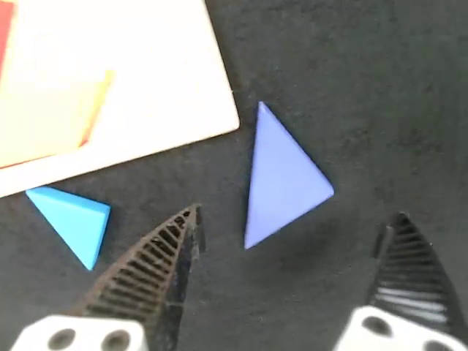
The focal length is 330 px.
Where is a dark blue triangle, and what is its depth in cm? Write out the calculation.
Location: (281, 179)
Edge pixels: (251, 174), (329, 182)
Span in pixels = √((329 - 251)² + (182 - 174)²) = 78 px
Real span ≈ 3.4 cm
Depth = focal length × real span / span in pixels = 330 × 3.4 / 78 = 14.4 cm
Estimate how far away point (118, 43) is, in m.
0.12
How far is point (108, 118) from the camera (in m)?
0.13
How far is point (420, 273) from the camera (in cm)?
9.3
